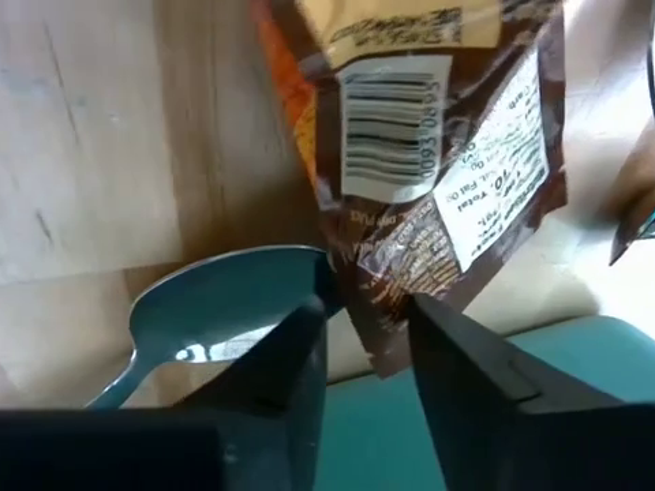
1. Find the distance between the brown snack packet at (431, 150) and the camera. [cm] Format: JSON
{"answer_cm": 7.8}
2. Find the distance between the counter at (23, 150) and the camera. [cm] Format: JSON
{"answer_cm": 7.8}
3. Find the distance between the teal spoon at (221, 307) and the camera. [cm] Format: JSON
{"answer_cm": 10.5}
